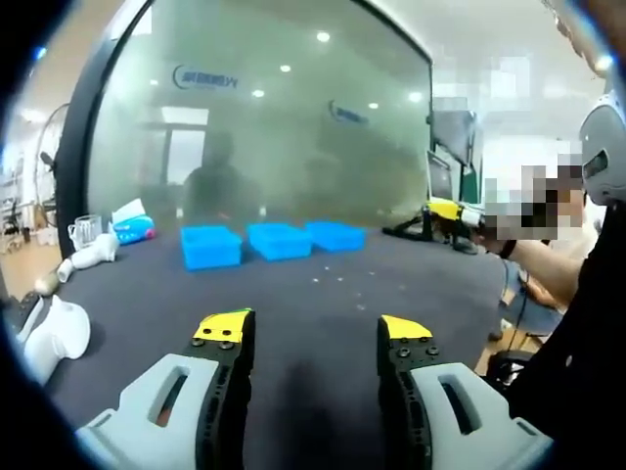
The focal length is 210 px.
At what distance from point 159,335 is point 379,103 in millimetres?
1218

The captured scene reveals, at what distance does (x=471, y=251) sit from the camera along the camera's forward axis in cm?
60.6

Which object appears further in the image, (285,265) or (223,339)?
(285,265)

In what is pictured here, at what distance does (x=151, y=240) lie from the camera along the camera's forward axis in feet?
1.471

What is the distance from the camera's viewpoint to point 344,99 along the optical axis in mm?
817

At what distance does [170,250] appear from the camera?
0.407 meters

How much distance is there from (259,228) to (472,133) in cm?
145.1

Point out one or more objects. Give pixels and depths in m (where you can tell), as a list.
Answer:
- dark table [323, 392]: 0.131 m
- tissue pack [133, 228]
- clear cup [86, 230]
- glass wall [264, 117]
- person [587, 294]

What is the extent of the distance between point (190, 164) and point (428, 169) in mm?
924

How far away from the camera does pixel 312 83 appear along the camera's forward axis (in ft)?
2.335

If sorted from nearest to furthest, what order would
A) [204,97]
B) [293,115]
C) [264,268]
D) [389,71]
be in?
[264,268] < [204,97] < [293,115] < [389,71]

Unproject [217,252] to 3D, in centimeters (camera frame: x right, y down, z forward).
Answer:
(-19.0, 4.5, 35.4)

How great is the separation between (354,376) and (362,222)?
90.5 centimetres

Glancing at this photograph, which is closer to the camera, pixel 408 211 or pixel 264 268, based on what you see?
pixel 264 268

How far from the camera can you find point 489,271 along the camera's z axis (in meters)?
0.430

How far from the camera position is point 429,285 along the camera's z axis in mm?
356

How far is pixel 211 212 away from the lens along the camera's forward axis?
0.617m

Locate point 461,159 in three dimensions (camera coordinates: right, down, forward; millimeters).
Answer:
(798, -386, 920)
